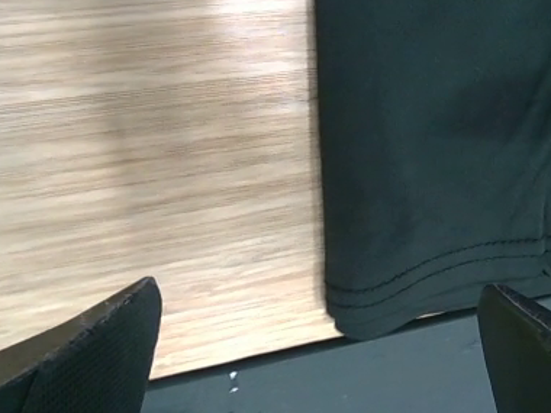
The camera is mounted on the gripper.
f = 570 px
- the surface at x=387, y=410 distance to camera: 9.0 in.
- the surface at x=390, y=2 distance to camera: 6.6 in.
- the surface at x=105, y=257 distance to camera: 7.2 in.
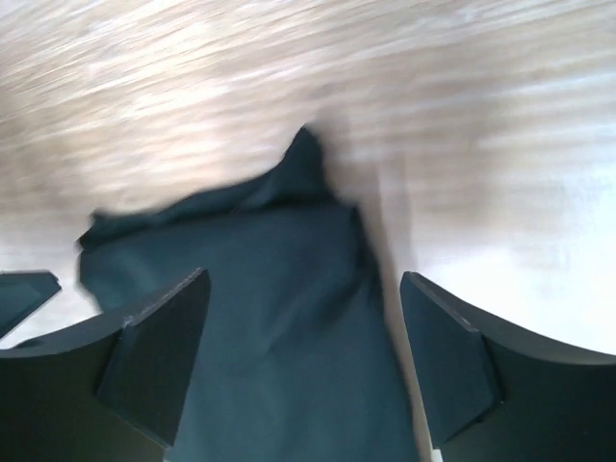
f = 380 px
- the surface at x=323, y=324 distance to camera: 8.1 in.
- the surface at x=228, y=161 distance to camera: 8.8 in.
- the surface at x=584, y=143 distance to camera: 5.6 in.
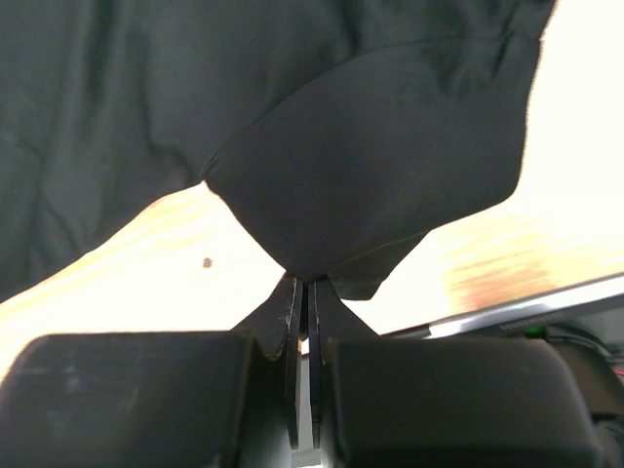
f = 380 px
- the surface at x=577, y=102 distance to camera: 7.0 in.
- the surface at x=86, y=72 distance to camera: 8.5 in.
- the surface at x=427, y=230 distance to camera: 8.4 in.
